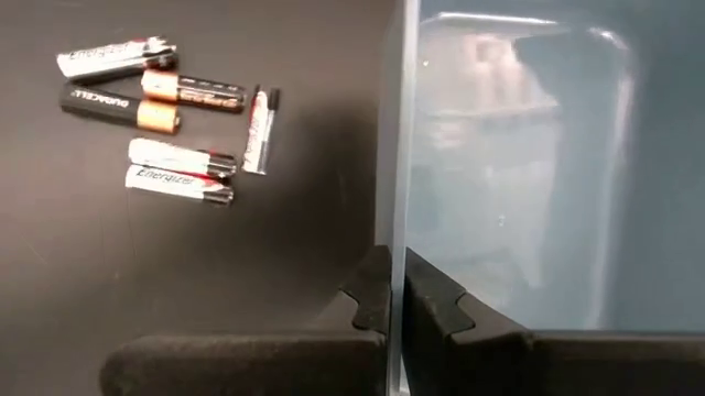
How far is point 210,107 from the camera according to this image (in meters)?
0.192

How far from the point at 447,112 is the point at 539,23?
0.063 m

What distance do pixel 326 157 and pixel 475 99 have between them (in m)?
0.095

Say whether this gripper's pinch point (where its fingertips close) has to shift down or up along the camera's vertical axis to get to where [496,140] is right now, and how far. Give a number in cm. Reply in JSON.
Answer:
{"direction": "up", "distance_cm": 5.0}

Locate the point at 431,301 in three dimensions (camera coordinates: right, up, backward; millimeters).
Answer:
(15, -20, -70)

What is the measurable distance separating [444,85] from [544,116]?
0.056 m

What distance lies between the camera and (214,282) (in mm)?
206

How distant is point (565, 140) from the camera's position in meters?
0.184

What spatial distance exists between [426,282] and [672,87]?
174mm

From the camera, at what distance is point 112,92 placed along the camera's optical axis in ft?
0.561

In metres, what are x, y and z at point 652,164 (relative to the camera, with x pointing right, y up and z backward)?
(0.146, 0.018, -0.174)

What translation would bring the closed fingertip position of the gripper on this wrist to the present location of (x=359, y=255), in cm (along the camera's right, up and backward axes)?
(-0.8, -1.7, -12.8)

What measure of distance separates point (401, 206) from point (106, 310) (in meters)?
0.185

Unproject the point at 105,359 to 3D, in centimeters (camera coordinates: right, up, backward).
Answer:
(-13.4, -8.4, -18.8)

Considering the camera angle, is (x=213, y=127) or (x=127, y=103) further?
(x=213, y=127)

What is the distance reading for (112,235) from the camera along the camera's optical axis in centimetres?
18.6

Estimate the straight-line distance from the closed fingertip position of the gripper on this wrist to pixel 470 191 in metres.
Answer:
0.089

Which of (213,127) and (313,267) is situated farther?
(313,267)

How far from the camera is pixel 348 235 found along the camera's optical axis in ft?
0.768

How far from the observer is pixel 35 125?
0.171m

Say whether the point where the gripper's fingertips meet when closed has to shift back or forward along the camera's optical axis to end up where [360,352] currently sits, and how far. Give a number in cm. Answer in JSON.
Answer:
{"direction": "back", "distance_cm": 7.4}

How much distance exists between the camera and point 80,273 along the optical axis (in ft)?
0.597

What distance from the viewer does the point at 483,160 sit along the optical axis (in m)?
0.180

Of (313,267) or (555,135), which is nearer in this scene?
(555,135)

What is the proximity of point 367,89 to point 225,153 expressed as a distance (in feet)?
0.322
